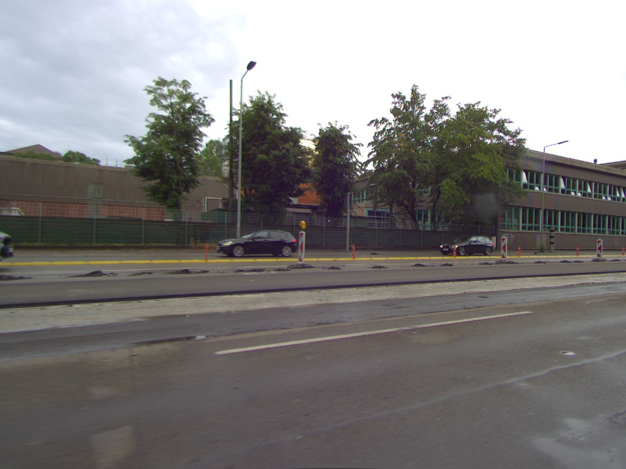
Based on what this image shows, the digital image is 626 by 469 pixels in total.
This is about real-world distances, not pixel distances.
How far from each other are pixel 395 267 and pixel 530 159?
35357mm

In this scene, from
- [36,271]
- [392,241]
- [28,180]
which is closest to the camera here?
[36,271]

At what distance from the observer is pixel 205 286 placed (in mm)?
9081

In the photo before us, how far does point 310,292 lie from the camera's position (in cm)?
913

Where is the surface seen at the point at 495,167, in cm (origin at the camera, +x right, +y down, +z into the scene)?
(1516, -532, 3120)

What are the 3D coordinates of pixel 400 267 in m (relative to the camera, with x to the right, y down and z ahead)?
(3.19, 1.17, 13.86)

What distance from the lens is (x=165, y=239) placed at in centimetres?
2485

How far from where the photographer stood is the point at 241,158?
27292 mm

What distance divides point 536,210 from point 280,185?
31049 mm

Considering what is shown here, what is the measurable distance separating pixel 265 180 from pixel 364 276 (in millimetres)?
19113

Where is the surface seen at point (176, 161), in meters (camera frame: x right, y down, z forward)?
(-8.80, -4.57, 25.58)

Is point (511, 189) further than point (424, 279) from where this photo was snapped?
Yes

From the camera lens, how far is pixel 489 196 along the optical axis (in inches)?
1344

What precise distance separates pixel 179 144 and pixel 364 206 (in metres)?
27.0

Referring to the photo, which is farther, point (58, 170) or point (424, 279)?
point (58, 170)

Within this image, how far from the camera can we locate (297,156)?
27030 mm

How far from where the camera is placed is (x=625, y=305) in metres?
7.96

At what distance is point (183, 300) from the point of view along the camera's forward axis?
7.78m

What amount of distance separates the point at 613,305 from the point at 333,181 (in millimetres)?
23503

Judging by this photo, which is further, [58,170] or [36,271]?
[58,170]

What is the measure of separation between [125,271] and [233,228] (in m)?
15.5

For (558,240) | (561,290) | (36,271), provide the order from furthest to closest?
(558,240) → (36,271) → (561,290)

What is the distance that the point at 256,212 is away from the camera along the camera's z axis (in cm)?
2703
